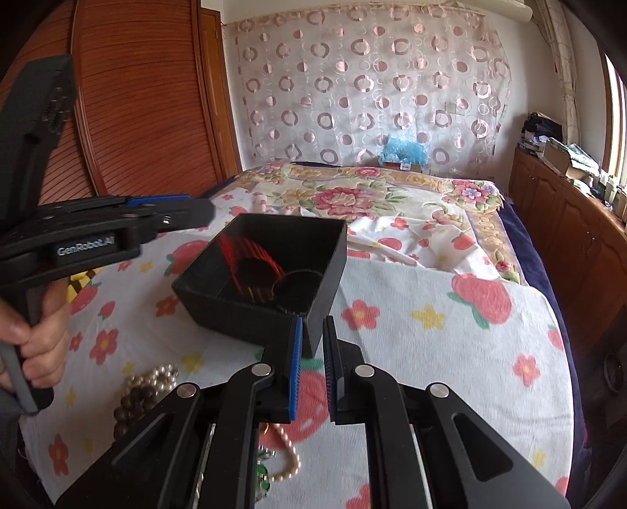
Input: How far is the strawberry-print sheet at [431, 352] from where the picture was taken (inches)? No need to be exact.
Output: 7 in
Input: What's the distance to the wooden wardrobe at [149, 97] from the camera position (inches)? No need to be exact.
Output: 26 in
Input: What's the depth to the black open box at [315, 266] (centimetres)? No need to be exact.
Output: 26 cm
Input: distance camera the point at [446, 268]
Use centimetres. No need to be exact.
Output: 56 cm
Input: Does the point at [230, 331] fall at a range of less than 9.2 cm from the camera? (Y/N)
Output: N
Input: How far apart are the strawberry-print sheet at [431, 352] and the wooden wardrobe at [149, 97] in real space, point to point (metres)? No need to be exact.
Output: 1.22 m
